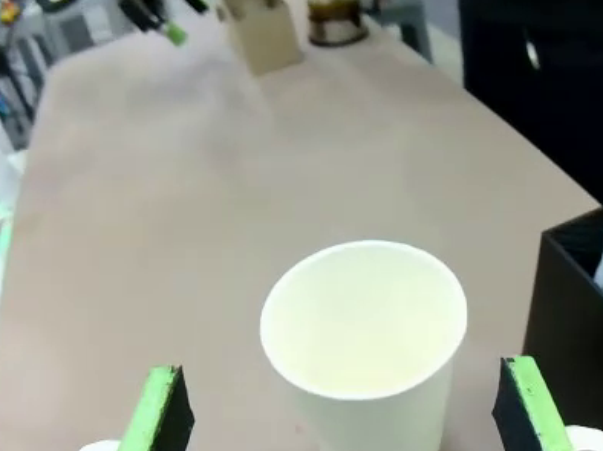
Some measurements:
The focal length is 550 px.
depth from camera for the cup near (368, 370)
307 mm

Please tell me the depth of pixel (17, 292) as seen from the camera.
543 mm

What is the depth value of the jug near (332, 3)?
831 mm

